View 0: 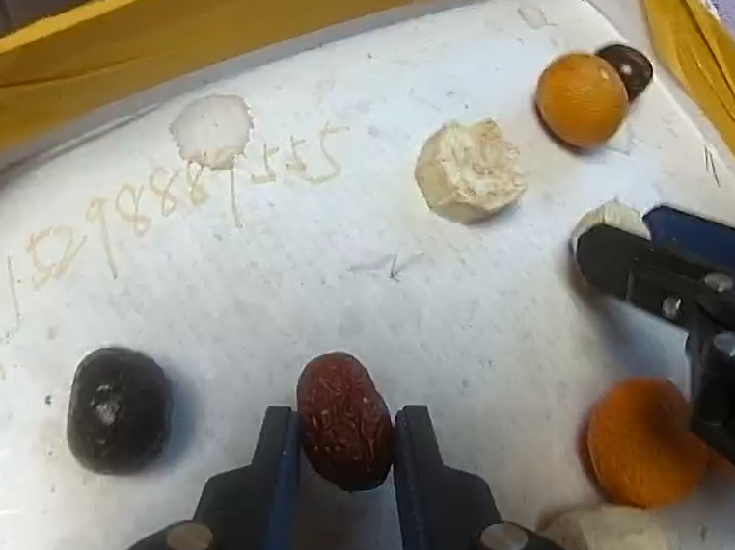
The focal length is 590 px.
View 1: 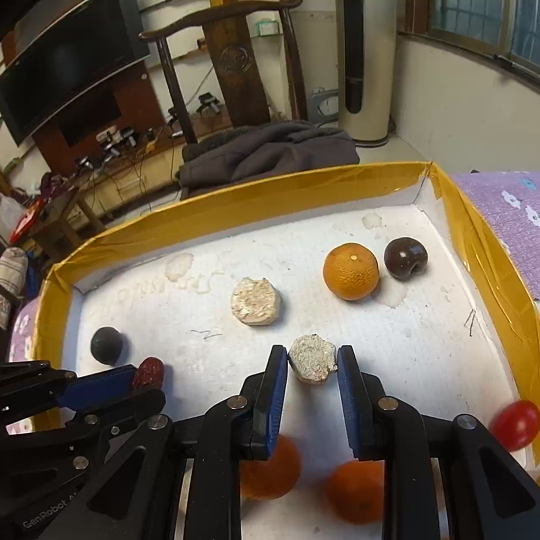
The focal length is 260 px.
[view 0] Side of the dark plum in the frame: left.
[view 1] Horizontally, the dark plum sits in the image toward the right.
